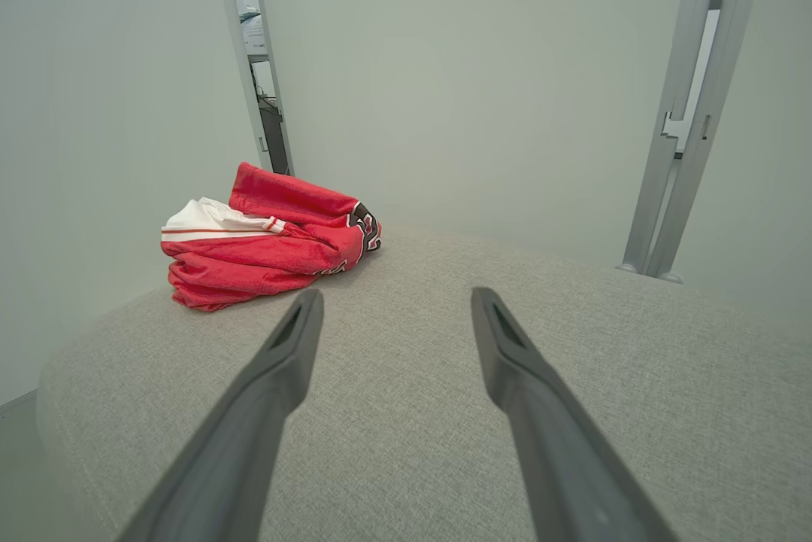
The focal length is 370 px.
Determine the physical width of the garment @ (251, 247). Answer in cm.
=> 15.6 centimetres
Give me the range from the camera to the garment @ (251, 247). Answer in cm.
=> 42.6 centimetres
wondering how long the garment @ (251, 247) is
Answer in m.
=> 0.237 metres
